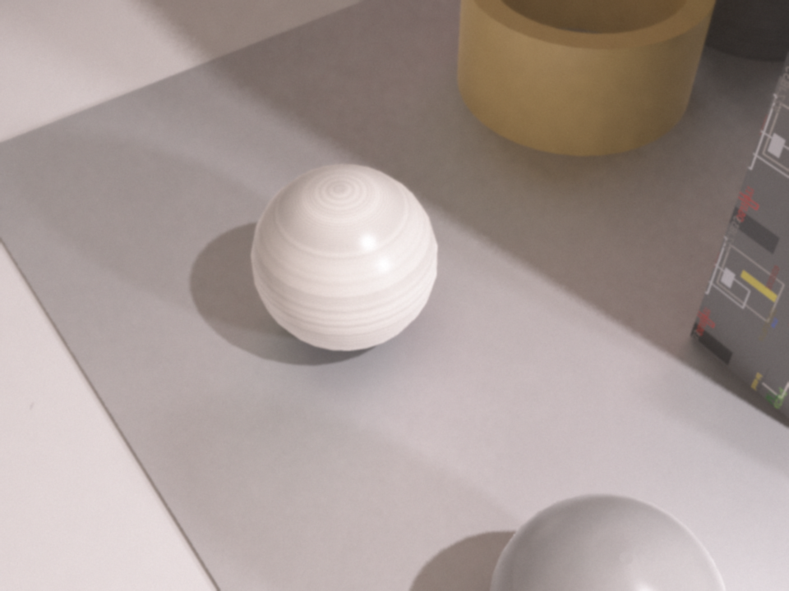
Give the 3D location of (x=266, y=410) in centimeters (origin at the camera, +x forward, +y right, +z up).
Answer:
(30.2, -3.9, -3.5)

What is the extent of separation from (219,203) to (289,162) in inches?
1.30

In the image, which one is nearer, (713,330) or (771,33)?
(713,330)

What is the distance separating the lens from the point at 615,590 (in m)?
0.21

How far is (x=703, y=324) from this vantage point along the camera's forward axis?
311 millimetres

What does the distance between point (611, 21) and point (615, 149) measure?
79mm

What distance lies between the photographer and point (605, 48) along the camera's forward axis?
34.2 cm

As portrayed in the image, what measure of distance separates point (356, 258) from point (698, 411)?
0.12m

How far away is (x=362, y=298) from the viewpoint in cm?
27.9

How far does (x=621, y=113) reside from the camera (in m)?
0.36

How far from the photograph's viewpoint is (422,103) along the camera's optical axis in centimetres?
39.9

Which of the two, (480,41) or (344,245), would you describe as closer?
(344,245)

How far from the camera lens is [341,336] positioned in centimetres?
28.9

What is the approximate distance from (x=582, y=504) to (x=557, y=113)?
0.18 metres

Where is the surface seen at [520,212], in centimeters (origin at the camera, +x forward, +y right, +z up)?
(35.8, 4.5, 3.0)

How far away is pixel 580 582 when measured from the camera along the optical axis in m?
0.21

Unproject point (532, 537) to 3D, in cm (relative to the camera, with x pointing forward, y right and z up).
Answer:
(22.3, 3.1, -5.4)

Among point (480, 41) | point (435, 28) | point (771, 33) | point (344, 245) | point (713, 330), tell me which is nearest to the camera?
point (344, 245)

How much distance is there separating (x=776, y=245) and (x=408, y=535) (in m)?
0.13

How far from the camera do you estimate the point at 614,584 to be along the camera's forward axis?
0.679ft

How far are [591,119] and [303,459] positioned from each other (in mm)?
167

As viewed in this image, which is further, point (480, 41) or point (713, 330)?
point (480, 41)

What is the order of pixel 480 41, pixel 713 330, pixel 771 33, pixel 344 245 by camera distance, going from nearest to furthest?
pixel 344 245, pixel 713 330, pixel 480 41, pixel 771 33
